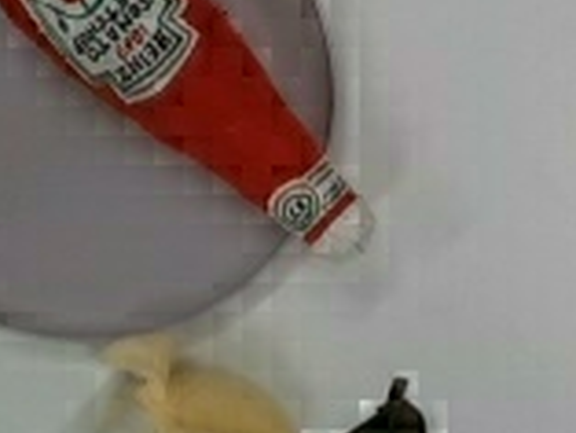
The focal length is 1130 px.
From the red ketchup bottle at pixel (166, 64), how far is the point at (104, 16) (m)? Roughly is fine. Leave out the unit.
0.03
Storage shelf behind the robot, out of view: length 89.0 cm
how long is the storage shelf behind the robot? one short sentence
The storage shelf is 89.0 cm long.
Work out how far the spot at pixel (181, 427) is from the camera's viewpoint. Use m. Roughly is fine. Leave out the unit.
0.53
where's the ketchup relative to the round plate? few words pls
On the plate, cap past the edge
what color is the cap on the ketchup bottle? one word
White
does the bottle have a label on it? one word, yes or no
Yes
